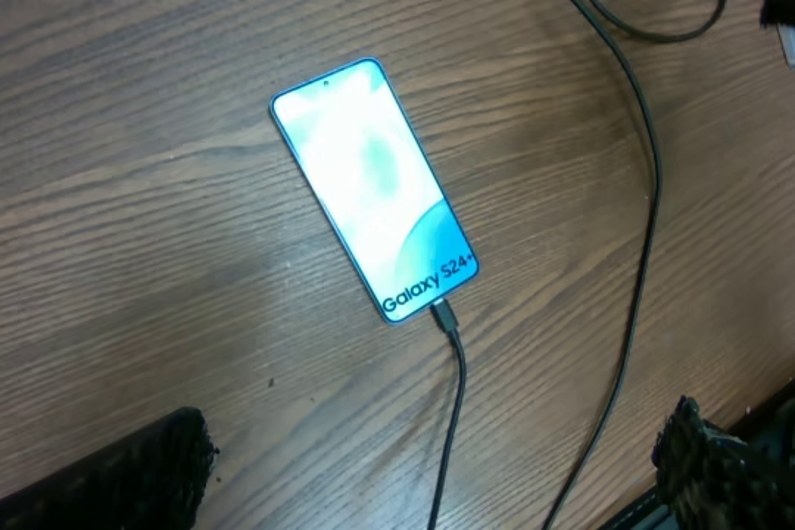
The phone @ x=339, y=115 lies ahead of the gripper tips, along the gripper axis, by 9.2in.
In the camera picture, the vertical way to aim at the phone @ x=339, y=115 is up.
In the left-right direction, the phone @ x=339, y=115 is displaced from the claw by 2.5in to the left.
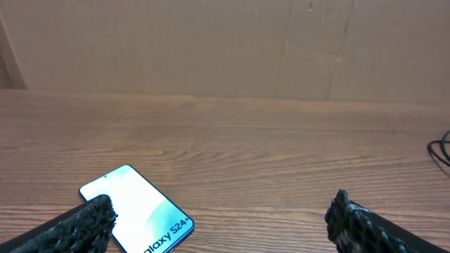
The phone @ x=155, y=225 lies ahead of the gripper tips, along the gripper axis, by 4.5in.
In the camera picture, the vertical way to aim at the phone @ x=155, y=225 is down.
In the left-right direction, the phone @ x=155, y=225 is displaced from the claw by 3.1in to the left.
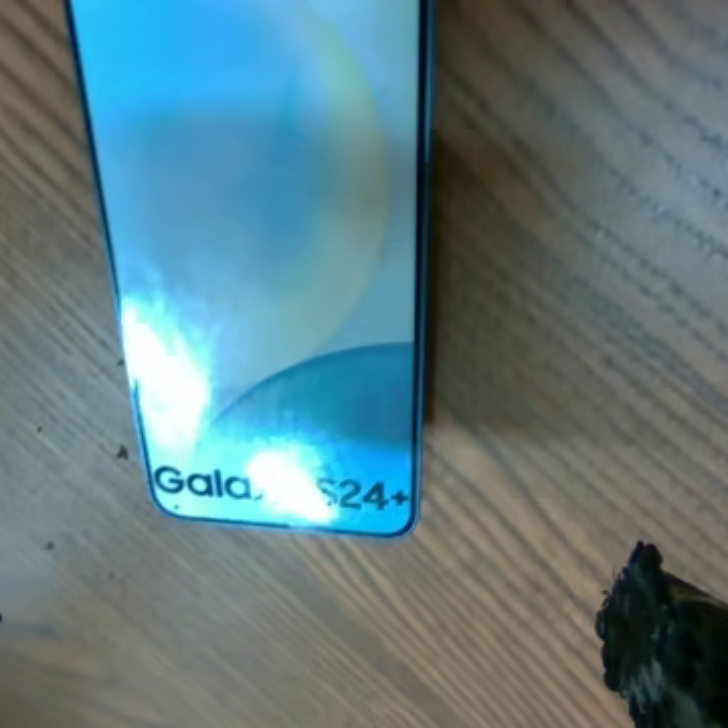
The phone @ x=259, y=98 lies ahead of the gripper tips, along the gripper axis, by 2.9in.
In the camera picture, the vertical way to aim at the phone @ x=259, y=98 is up.
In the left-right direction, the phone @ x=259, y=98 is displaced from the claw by 0.4in to the left.
